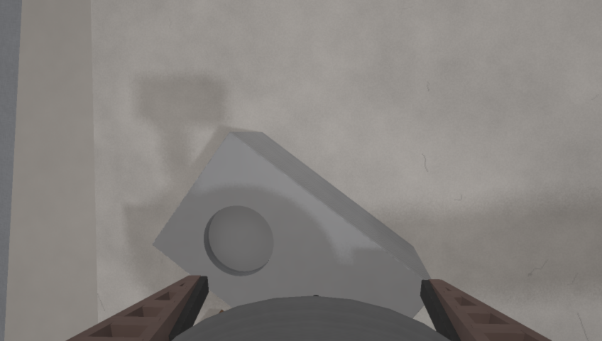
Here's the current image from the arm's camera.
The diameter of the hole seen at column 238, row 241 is 0.031 m.
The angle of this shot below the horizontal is 80°.
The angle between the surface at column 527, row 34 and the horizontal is 0°.
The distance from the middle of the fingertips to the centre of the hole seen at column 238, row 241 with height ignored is 0.036 m.
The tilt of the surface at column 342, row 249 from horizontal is 0°.
